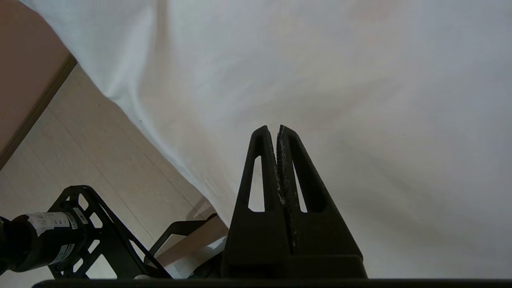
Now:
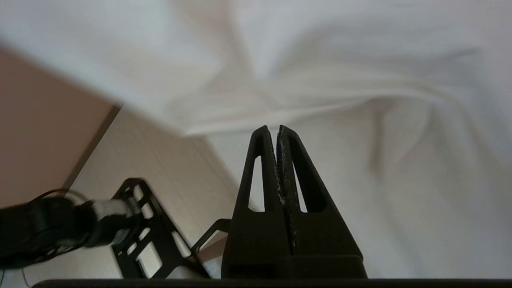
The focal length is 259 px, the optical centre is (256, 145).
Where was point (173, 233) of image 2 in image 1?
[130, 240]
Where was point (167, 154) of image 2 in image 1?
[106, 159]
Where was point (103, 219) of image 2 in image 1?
[44, 233]
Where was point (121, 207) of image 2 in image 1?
[64, 219]
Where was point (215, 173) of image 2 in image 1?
[164, 175]
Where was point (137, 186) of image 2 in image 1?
[80, 195]
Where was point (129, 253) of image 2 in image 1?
[75, 270]
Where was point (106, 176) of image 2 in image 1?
[27, 189]
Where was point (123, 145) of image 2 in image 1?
[50, 152]
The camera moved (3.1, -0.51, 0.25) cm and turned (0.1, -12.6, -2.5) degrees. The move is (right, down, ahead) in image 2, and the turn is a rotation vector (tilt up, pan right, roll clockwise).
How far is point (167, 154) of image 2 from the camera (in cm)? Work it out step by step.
Match in image 1: (106, 159)
Lens distortion: small
With the camera's turn undone = (106, 159) rotated by (-0.1, 12.6, 2.5) degrees = (174, 153)
Parallax in x = 174 - 167 = 7 px, too small to triangulate
Estimated depth ~ 126.8 cm
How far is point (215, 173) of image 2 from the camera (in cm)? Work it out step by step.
Match in image 1: (164, 175)
Lens distortion: small
With the camera's turn undone = (164, 175) rotated by (-0.1, 12.6, 2.5) degrees = (223, 171)
Parallax in x = 223 - 215 = 8 px, too small to triangulate
Estimated depth ~ 105.2 cm
